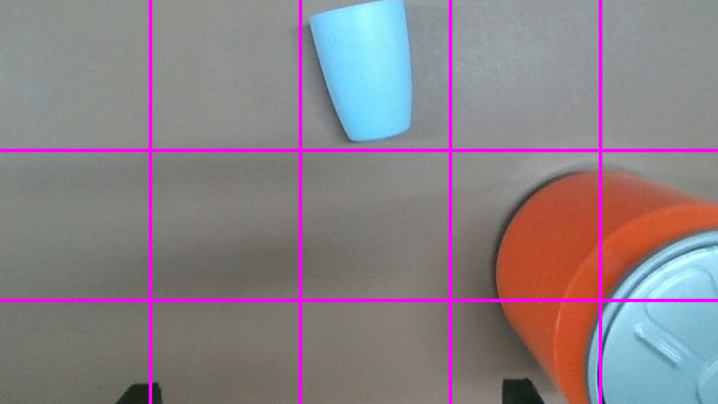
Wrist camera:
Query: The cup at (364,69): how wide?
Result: About 7.1 cm.
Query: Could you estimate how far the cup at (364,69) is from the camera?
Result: About 43.9 cm.
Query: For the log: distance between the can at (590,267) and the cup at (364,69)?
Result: About 21.4 cm.
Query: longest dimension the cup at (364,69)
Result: About 10.7 cm.
